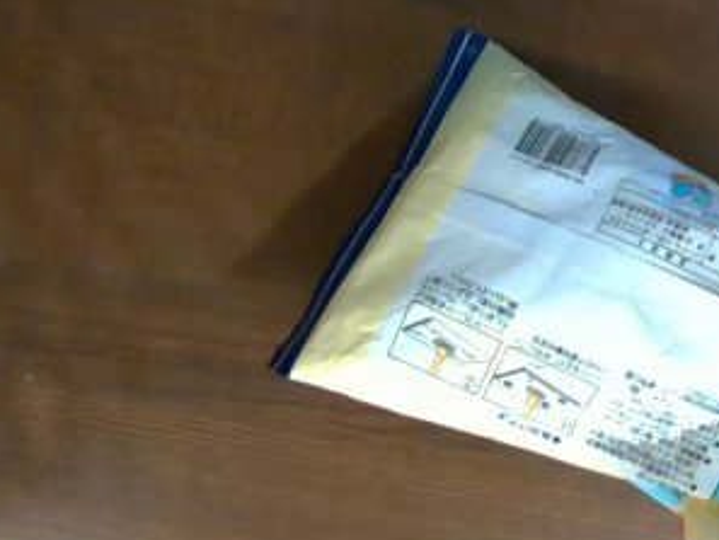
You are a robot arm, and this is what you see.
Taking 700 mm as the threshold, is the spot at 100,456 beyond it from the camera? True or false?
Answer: false
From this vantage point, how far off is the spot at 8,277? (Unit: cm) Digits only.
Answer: 30.5
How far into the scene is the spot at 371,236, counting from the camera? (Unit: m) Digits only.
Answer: 0.252
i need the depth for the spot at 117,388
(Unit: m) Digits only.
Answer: 0.301
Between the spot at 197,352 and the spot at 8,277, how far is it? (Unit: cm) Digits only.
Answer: 7.7
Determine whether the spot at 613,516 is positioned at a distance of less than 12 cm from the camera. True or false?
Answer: false
